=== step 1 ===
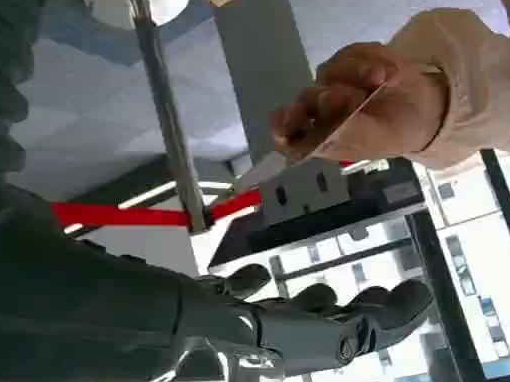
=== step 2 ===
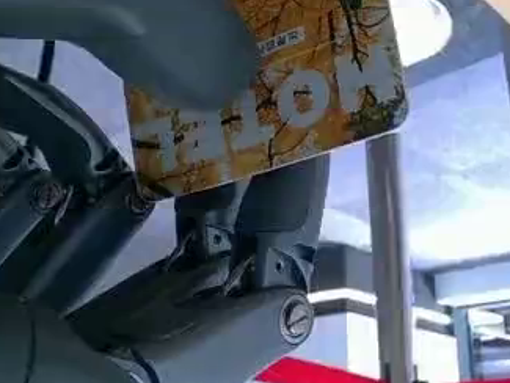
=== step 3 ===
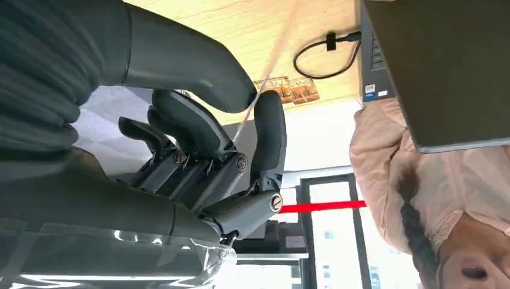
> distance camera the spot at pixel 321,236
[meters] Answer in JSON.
{"estimate_m": 3.25}
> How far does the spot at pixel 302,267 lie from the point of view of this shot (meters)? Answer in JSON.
{"estimate_m": 3.11}
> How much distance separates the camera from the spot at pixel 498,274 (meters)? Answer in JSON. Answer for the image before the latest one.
{"estimate_m": 3.25}
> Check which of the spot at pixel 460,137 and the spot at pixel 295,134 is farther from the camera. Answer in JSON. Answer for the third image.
{"estimate": "spot at pixel 295,134"}
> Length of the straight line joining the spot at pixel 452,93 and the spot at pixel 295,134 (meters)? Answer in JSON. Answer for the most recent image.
{"estimate_m": 2.15}
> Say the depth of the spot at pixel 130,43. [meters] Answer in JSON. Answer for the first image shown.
{"estimate_m": 1.81}
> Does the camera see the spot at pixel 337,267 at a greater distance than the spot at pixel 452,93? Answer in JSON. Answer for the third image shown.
{"estimate": true}
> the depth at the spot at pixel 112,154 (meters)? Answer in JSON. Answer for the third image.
{"estimate_m": 2.73}
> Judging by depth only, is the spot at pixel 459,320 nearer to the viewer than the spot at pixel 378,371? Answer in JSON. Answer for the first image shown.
{"estimate": true}
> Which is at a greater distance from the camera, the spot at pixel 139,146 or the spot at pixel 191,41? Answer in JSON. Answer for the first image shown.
{"estimate": "spot at pixel 139,146"}
